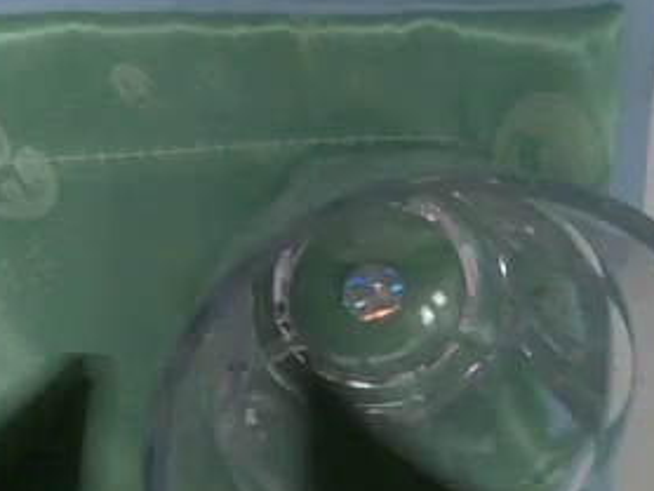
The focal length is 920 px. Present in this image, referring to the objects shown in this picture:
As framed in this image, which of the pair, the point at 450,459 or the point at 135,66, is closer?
the point at 135,66

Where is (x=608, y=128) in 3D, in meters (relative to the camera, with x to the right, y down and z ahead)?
(0.060, -0.025, 0.206)

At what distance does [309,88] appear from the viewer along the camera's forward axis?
0.20 m

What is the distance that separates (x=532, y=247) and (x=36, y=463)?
0.461ft

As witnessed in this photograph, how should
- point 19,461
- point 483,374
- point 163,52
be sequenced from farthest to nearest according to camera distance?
point 483,374
point 163,52
point 19,461

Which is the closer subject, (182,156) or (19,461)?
(19,461)

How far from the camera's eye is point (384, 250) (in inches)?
8.16

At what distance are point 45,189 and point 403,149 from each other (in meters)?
0.08

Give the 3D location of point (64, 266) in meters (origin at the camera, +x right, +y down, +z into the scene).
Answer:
(-0.059, 0.005, 0.202)

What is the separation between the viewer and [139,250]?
20.3 centimetres

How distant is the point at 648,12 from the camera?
201 millimetres

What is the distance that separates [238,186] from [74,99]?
0.04m

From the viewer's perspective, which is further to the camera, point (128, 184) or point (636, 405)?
point (636, 405)

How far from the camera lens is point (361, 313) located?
212 millimetres

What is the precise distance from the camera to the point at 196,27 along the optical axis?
0.19 metres

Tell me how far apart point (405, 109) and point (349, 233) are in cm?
3.0

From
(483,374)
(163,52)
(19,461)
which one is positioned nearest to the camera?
(19,461)

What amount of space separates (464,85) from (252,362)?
0.08 meters

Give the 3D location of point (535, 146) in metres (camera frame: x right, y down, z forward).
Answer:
(0.044, -0.021, 0.205)

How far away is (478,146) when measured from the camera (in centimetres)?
20.4

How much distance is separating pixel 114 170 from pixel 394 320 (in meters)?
0.07

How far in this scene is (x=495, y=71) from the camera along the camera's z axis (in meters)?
0.20

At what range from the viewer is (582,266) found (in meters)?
0.21
